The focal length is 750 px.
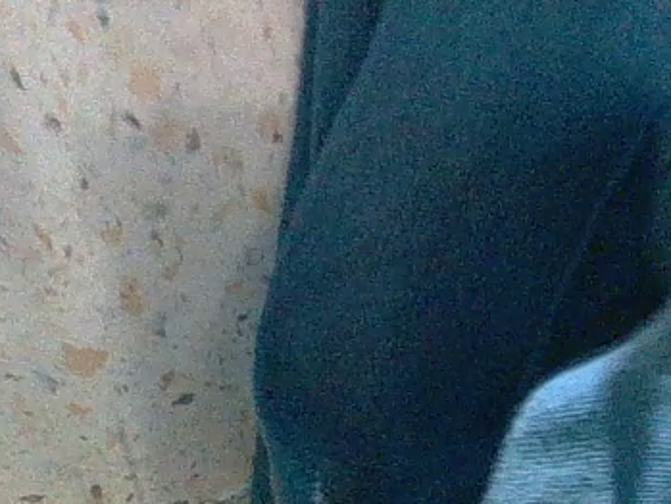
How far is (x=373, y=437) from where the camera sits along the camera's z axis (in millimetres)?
97

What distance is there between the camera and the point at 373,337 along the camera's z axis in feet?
0.322

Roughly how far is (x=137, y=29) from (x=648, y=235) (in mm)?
71

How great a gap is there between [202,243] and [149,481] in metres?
0.032

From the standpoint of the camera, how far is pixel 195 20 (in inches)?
3.72

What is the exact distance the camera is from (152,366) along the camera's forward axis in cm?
9.6

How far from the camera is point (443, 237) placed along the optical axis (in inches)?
3.92

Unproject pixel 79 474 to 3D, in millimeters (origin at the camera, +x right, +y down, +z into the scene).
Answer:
(-33, 29, 96)

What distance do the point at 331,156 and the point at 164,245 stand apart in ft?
0.078

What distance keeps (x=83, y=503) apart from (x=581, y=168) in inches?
3.16

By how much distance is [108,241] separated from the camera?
9.4cm

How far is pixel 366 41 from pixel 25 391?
61 millimetres

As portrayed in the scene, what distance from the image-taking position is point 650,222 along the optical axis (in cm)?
10.0

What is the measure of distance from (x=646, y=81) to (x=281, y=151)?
5.1cm

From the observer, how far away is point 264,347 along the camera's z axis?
0.095 metres

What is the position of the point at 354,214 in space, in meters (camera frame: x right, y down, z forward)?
(0.003, -0.005, 0.098)

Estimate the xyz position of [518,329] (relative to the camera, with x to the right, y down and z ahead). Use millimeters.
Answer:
(25, 11, 102)

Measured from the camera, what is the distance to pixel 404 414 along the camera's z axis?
3.89 inches
